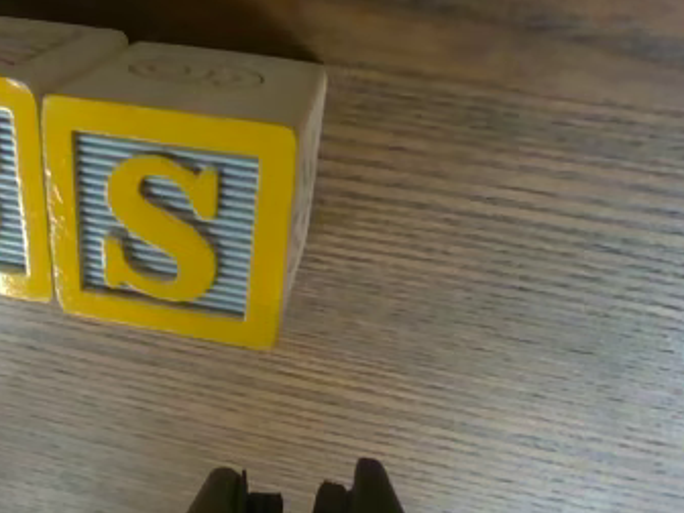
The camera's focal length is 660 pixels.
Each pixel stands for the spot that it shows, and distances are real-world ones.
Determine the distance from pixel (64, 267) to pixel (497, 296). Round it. 7 centimeters
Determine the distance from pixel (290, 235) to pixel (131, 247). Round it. 2 centimeters
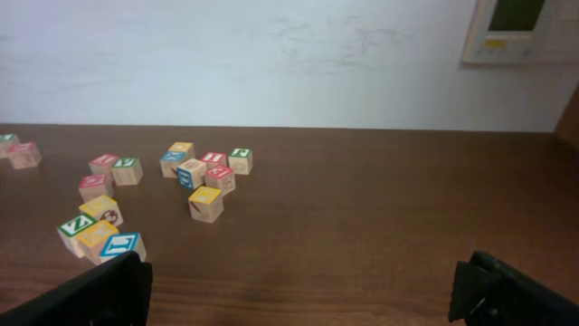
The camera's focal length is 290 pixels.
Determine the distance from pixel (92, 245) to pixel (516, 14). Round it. 72 centimeters
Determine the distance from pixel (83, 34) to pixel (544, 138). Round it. 92 centimeters
